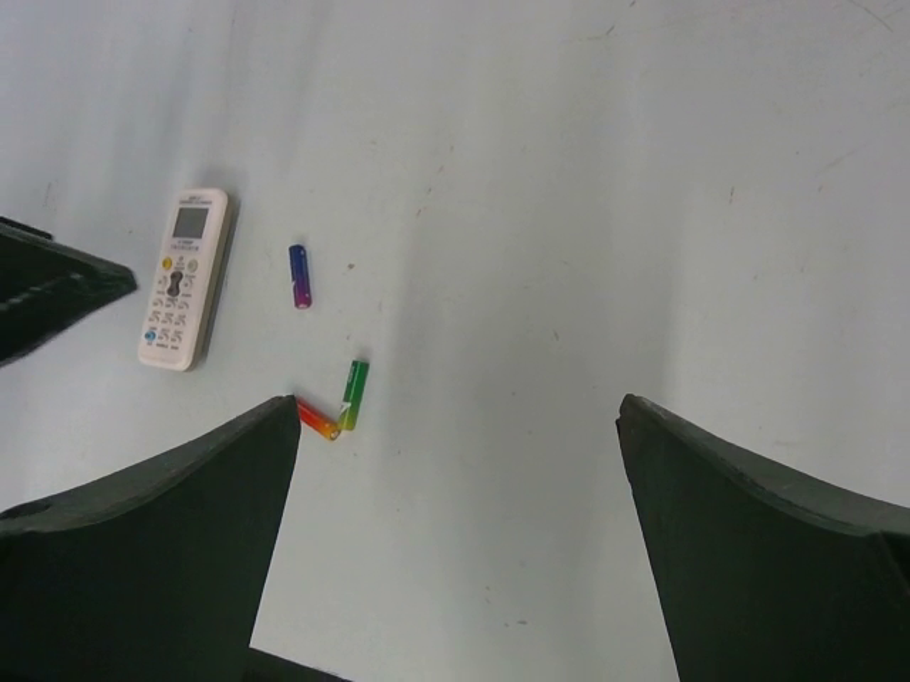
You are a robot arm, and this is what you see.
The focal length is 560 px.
[request] Would sliding the remote leftward in the image start closing the horizontal gap to the green battery @ (359,372)?
[a] yes
[b] no
[reply] [b] no
[request] To put the remote at the image centre by turning the camera, should the camera turn right or left?
[a] left
[b] right
[reply] [a] left
